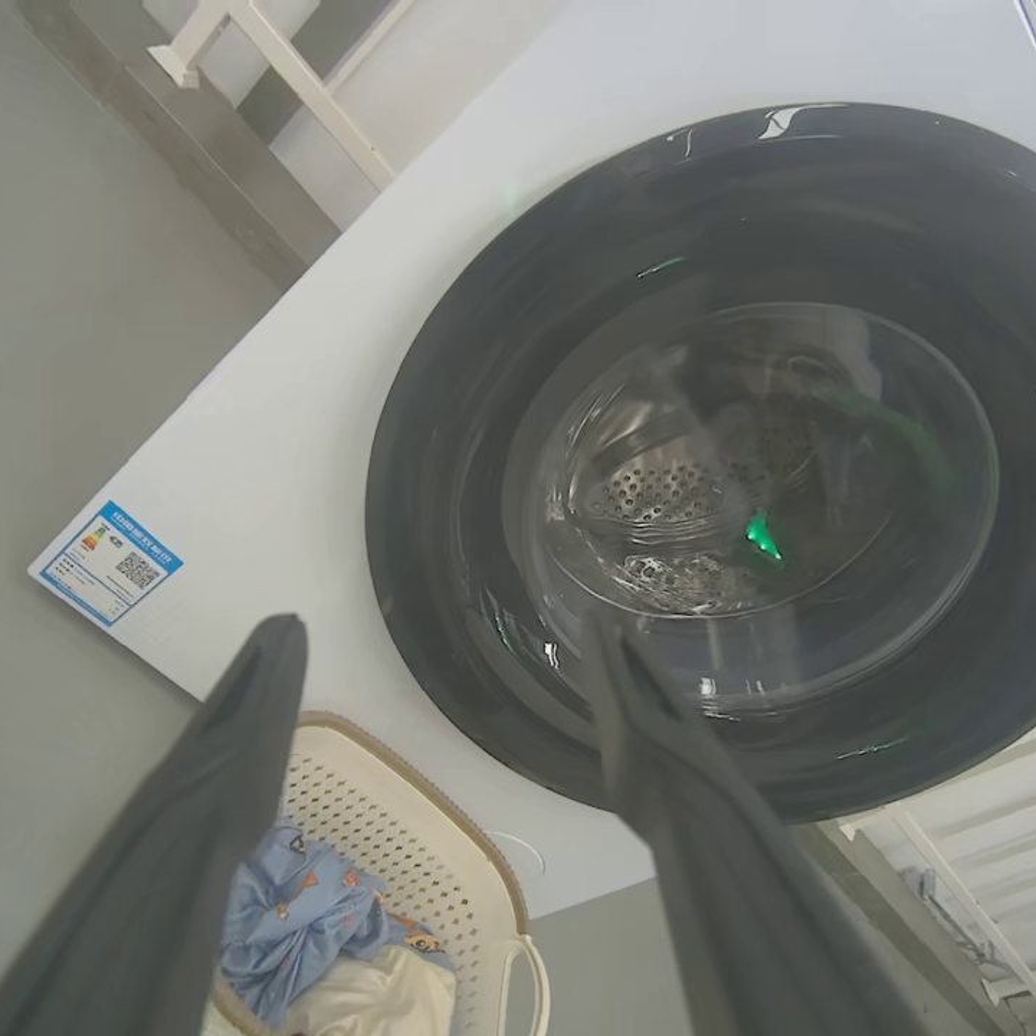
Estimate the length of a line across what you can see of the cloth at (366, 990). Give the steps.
True size ~ 11.2 cm
Endpoints: (307, 990), (455, 990)
Apparent size = 455 - 307 = 148 px
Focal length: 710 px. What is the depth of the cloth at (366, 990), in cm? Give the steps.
Depth = focal length * true size / apparent size = 710 * 11.2 / 148 = 53.7 cm
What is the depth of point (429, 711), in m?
0.585
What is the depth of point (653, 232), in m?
0.357
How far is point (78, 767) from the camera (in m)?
0.515
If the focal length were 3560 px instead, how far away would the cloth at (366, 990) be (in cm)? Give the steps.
Depth = focal length * true size / apparent size = 3560 * 11.2 / 148 = 269.4 cm
